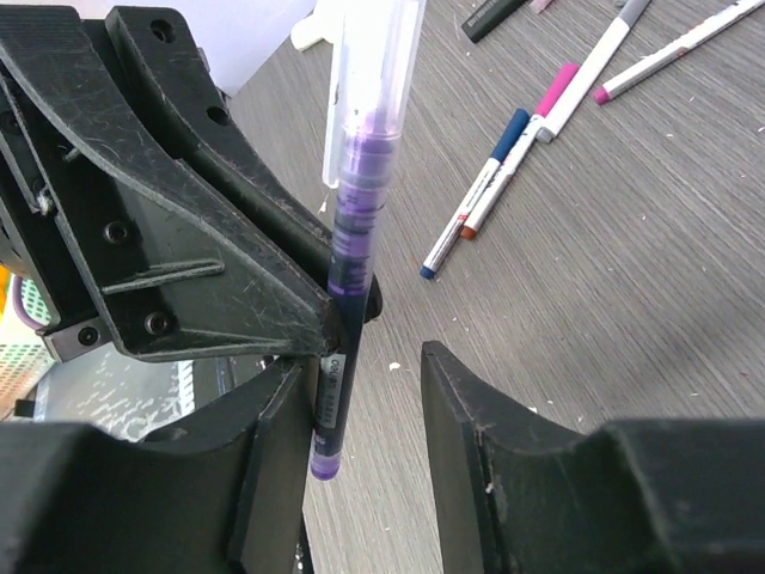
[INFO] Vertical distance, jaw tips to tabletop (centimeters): 16.4
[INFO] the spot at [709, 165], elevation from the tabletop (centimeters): 0.0
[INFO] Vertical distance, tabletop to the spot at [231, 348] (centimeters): 20.4
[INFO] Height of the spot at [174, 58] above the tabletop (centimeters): 23.4
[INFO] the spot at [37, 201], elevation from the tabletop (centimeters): 24.7
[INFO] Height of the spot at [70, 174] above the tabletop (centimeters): 24.5
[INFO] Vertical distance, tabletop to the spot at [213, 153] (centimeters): 22.3
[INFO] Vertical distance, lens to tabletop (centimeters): 27.8
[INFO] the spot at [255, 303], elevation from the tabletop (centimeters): 21.0
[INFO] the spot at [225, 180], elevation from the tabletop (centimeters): 21.8
